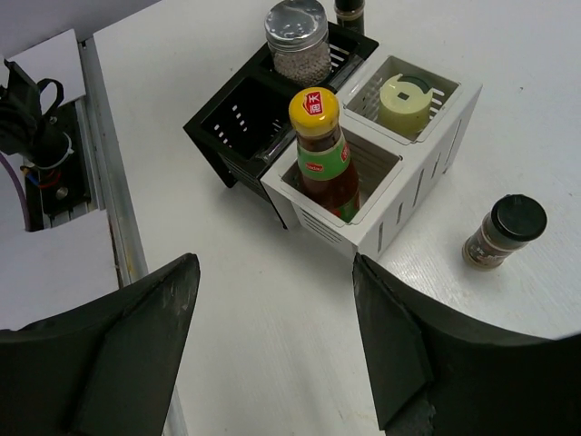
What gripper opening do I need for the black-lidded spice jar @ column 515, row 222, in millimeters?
39 millimeters.
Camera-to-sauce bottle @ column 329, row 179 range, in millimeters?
280 millimeters.
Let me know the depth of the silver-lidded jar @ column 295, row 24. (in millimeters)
321 millimeters.
